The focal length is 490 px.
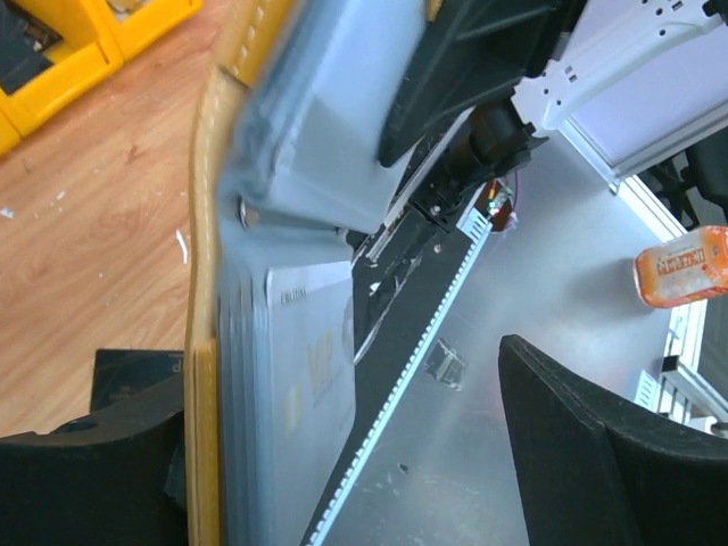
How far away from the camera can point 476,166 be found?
2.006ft

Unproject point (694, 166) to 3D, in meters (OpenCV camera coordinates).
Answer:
(1.422, -0.459, 2.012)

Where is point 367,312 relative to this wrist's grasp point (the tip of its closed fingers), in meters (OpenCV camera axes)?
(-0.004, 0.023, 0.394)

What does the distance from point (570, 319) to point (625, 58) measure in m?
0.364

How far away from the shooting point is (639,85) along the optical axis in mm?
748

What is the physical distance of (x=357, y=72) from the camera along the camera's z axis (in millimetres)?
93

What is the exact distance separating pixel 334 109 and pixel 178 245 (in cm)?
42.1

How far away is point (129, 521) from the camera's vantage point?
63 millimetres

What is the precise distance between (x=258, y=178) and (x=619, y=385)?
2.474 ft

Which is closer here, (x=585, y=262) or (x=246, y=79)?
(x=246, y=79)

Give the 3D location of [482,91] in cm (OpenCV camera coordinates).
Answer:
(3.8, -5.8, 15.4)

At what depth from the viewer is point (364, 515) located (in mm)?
470

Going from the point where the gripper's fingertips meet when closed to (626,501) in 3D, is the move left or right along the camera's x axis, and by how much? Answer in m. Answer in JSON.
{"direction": "right", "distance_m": 0.026}

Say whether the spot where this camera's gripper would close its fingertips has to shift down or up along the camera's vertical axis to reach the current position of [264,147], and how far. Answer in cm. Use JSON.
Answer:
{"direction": "up", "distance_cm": 3.9}

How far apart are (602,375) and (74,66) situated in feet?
2.366

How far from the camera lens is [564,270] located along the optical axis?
0.719 metres

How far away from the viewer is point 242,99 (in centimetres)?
7.6

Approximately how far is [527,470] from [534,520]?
1.1 cm

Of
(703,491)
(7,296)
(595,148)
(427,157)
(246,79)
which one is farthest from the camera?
(595,148)

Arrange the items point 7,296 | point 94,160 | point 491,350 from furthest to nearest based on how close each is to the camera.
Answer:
point 491,350 → point 94,160 → point 7,296

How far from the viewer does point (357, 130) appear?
105 millimetres

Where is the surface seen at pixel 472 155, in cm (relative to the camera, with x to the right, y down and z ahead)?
(13.5, -14.6, 60.1)

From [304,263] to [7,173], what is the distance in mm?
440

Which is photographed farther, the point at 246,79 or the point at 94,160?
the point at 94,160

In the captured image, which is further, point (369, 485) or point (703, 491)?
point (369, 485)

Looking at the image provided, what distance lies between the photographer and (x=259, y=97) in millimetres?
76

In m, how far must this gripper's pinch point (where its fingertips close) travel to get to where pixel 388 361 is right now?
0.393
